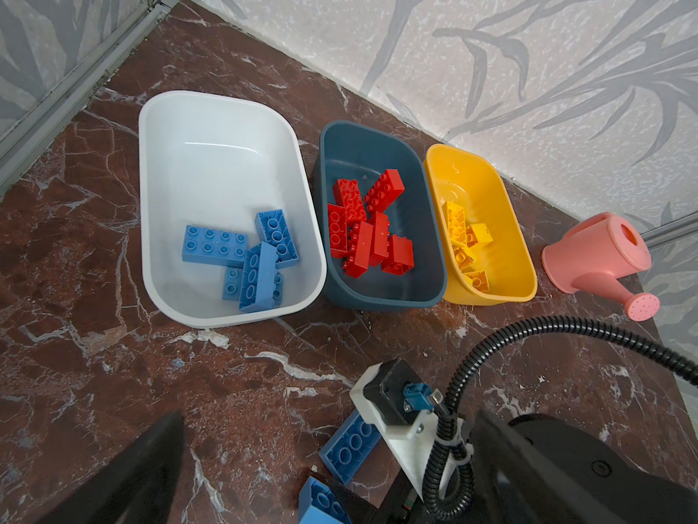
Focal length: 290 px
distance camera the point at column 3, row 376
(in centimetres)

approximately 20.9 centimetres

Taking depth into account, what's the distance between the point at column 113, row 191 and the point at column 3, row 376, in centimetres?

approximately 17.8 centimetres

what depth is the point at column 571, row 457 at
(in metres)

approximately 0.136 metres

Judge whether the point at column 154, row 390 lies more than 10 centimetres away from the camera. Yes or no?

yes

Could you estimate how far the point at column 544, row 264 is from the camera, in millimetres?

approximately 602 millimetres

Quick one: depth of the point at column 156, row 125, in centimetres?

approximately 29.7 centimetres

